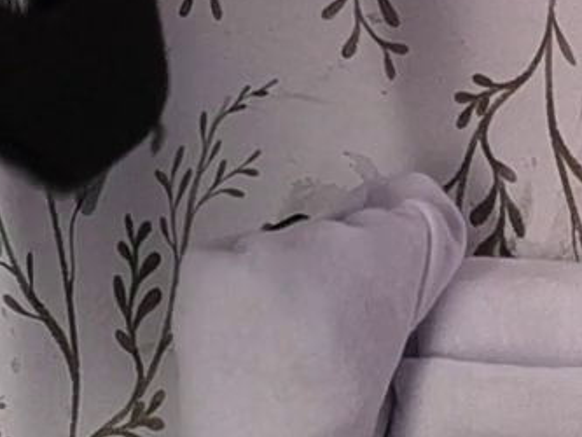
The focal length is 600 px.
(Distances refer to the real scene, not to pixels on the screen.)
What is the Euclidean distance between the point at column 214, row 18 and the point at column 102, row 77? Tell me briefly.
~9cm
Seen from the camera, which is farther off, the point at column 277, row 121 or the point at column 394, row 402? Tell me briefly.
The point at column 277, row 121, it's more distant.
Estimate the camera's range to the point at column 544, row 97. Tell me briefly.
Roughly 12cm.
